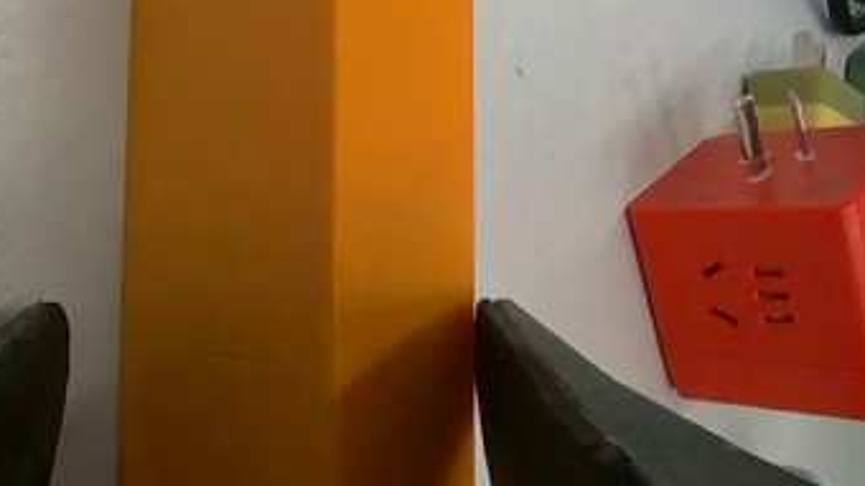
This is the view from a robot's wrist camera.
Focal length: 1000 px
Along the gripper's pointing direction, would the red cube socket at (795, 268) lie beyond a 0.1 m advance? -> no
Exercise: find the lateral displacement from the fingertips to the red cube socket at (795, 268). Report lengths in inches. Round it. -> 5 in to the right
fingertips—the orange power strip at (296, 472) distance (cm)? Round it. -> 3 cm
